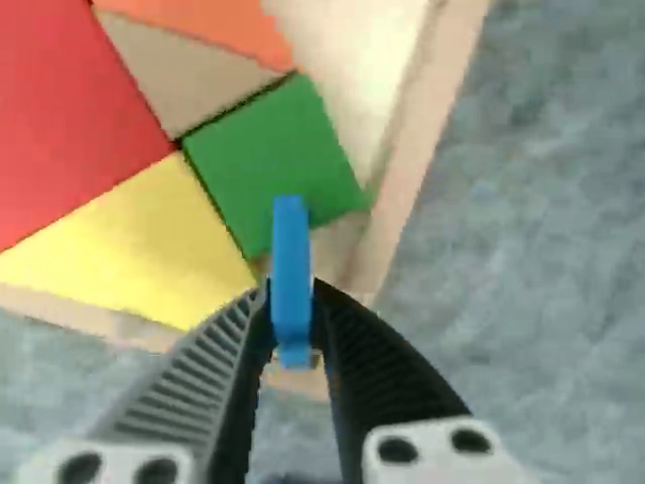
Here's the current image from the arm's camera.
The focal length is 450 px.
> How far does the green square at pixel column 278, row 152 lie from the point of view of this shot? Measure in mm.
Close to 114 mm.
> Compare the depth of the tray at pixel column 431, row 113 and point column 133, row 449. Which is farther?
I think the tray at pixel column 431, row 113.
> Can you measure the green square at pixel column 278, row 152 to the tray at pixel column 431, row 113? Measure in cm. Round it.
Roughly 4 cm in a straight line.
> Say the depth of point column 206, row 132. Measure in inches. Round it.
Somewhere near 4 in.
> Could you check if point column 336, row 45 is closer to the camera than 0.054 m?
Nope
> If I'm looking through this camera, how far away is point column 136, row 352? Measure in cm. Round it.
Maybe 15 cm.
